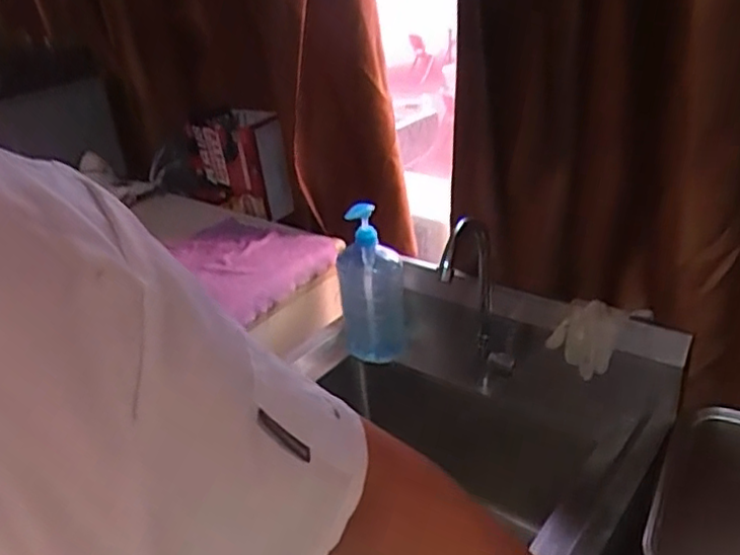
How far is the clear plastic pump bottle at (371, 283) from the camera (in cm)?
114.7
